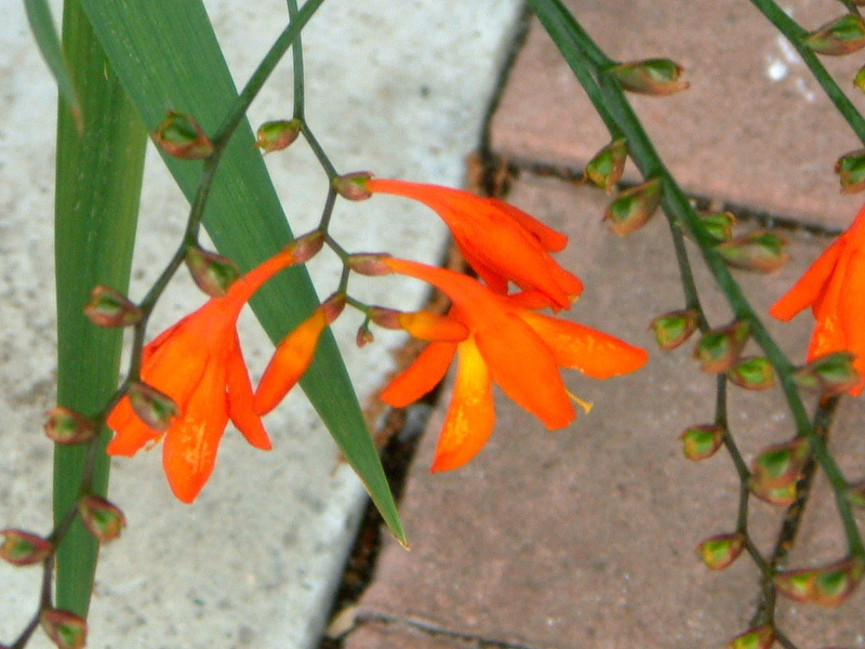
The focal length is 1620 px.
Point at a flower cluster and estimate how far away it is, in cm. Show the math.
Position in the image: (467, 334)
Edge pixels: (112, 412), (580, 291)
Span in the image = sqrt((580 - 112)^2 + (412 - 291)^2) = 483 px
Real span ≈ 6.9 cm
Distance = focal length * real span / span in the image = 1620 * 6.9 / 483 = 23.1 cm
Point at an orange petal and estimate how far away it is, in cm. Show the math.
Position in the image: (196, 436)
Edge pixels: (177, 499), (217, 363)
Span in the image = sqrt((217 - 177)^2 + (499 - 363)^2) = 142 px
Real span ≈ 2.0 cm
Distance = focal length * real span / span in the image = 1620 * 2.0 / 142 = 22.8 cm
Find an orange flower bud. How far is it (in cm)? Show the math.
Position in the image: (294, 356)
Edge pixels: (255, 411), (338, 293)
Span in the image = sqrt((338 - 255)^2 + (411 - 293)^2) = 144 px
Real span ≈ 2.0 cm
Distance = focal length * real span / span in the image = 1620 * 2.0 / 144 = 22.5 cm
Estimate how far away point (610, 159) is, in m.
0.22
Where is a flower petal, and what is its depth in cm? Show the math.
Position in the image: (585, 347)
Edge pixels: (519, 314), (638, 368)
Span in the image = sqrt((638 - 519)^2 + (368 - 314)^2) = 131 px
Real span ≈ 1.9 cm
Distance = focal length * real span / span in the image = 1620 * 1.9 / 131 = 23.5 cm
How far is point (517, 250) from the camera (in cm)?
22.9
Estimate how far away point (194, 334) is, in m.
0.23
